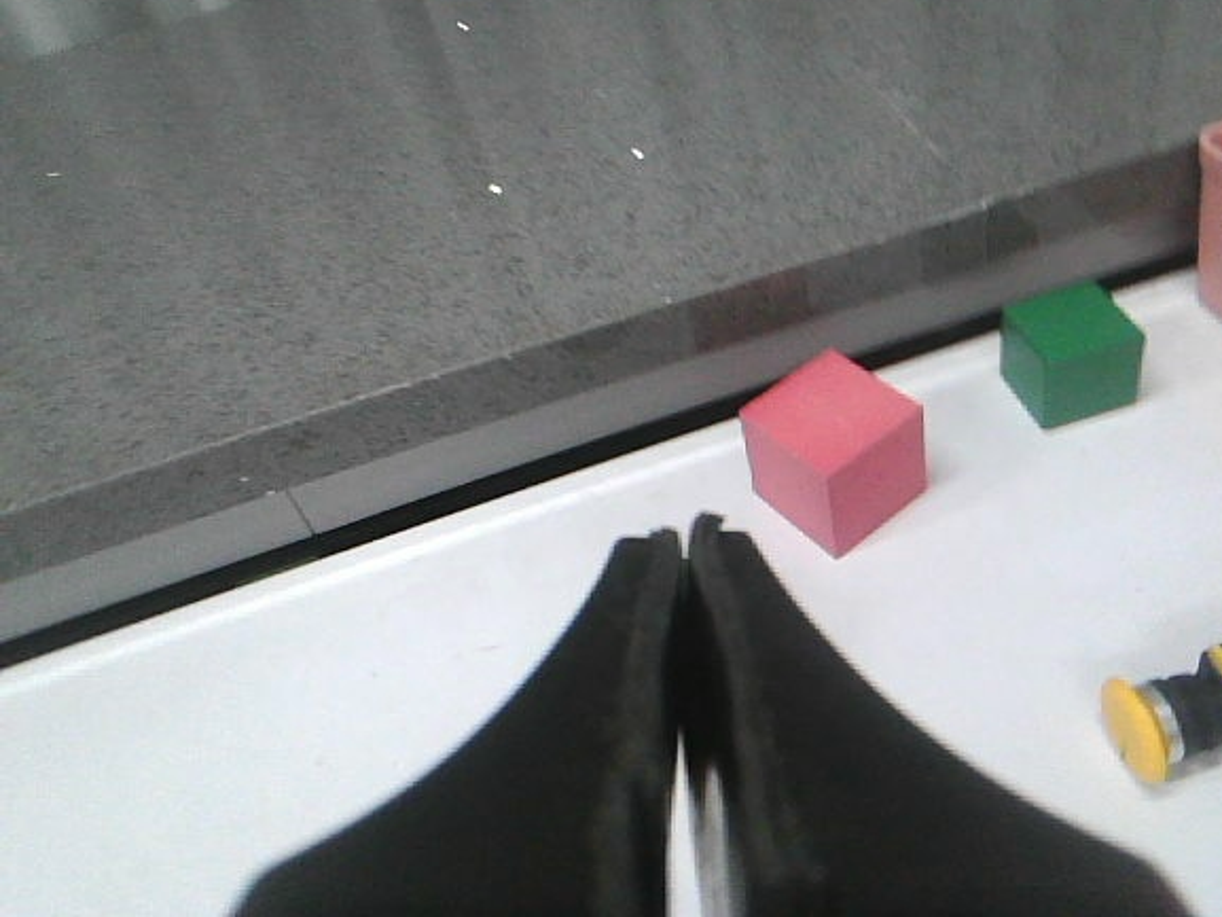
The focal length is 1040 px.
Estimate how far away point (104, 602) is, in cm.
53.6
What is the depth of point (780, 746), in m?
0.07
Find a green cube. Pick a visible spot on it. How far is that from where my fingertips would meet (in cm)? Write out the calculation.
Where the fingertips would meet: at (675, 663), depth ≈ 11.6 cm
Green cube: at (1070, 344), depth ≈ 49.3 cm
Forward = object depth - fingertip depth = 49.3 - 11.6 = 37.7 cm
Right of the fingertips ≈ 18.5 cm
Down from the fingertips ≈ -4.3 cm
Distance = √(forward² + right² + down²) = √(37.7² + 18.5² + (-4.3)²) = 42.2 cm
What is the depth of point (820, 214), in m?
0.53
